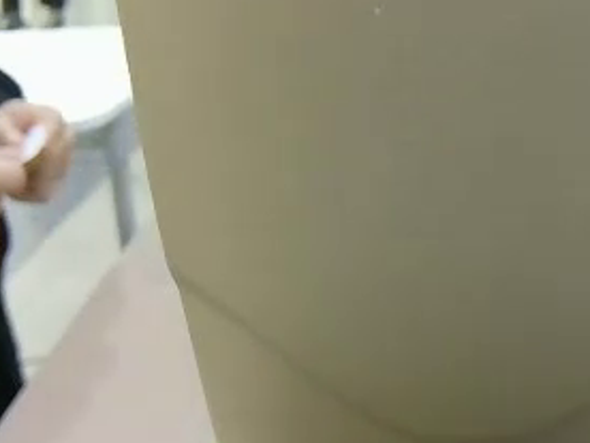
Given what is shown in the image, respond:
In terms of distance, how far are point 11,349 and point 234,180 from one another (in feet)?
2.19

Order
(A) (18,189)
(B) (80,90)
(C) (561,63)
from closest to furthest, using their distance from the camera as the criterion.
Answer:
(C) (561,63) < (A) (18,189) < (B) (80,90)

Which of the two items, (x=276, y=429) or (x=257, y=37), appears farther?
(x=276, y=429)

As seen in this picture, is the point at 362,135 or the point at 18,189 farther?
the point at 18,189

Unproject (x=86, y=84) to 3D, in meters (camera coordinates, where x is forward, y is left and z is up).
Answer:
(1.060, 0.295, 0.188)

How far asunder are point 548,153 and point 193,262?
0.123 ft

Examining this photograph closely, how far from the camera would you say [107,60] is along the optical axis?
3.844 ft

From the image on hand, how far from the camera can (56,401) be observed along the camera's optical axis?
416mm

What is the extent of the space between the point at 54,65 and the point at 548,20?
48.17 inches

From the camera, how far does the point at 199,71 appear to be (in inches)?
2.57

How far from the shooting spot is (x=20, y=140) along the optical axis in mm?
548

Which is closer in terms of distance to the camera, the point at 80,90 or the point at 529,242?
the point at 529,242

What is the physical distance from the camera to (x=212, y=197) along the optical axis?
0.235 ft

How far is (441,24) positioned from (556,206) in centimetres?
1.8

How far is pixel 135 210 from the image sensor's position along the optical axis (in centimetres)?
123.9

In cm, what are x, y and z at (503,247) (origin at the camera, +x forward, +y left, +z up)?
(6.3, -1.7, -0.2)

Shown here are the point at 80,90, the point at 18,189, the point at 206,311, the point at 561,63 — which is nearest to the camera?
the point at 561,63

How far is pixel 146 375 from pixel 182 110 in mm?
385

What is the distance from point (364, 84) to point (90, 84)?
3.471ft

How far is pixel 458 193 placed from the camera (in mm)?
61

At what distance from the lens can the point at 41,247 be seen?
2658 millimetres

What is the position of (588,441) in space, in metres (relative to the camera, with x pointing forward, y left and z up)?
(0.076, -0.030, -0.024)

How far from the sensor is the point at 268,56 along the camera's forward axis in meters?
0.06
